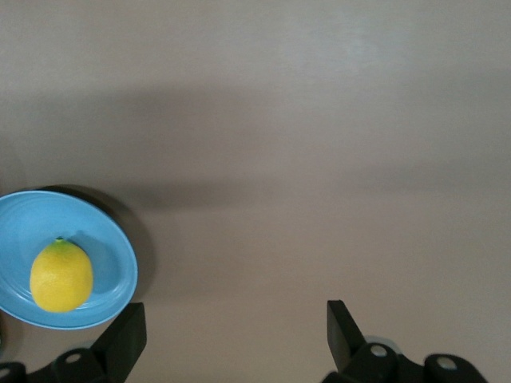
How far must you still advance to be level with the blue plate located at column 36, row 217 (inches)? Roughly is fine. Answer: 8 in
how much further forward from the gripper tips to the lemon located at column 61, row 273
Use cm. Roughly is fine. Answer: 17 cm
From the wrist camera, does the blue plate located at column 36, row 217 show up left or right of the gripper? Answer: Left
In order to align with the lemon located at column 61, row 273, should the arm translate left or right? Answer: Left
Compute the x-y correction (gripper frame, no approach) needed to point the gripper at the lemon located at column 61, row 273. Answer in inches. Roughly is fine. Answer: Left by 8 in, down by 2 in
